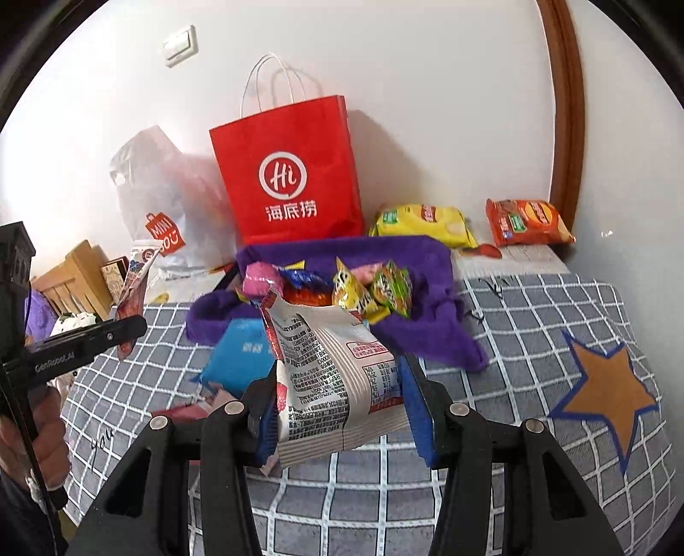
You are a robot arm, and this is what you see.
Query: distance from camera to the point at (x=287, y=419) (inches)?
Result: about 3.0in
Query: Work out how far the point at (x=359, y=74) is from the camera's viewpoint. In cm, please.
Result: about 36.1cm
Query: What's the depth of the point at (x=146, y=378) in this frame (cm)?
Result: about 27.9cm
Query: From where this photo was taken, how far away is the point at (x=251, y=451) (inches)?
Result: about 2.4in
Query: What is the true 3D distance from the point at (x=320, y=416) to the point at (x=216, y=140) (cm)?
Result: about 45.3cm
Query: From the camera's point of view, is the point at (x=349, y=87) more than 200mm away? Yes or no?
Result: yes
